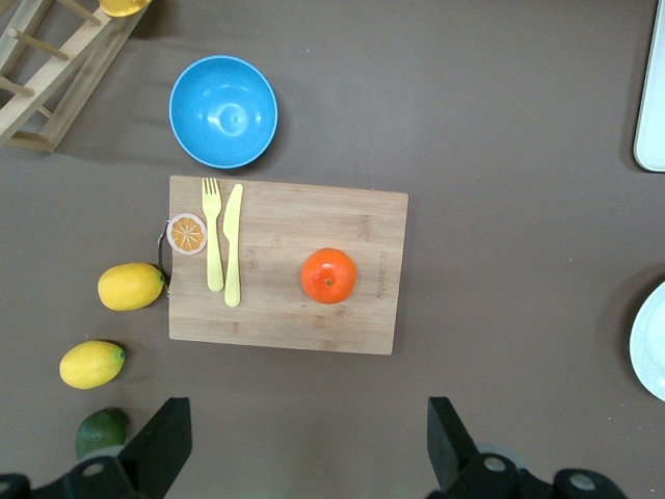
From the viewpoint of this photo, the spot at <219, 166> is 0.523 meters away.
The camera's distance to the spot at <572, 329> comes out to 0.607 meters.
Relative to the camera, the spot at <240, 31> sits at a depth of 0.533 meters.
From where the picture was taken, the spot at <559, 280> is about 0.594 meters away.
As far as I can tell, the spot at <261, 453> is 0.637 meters from the camera.
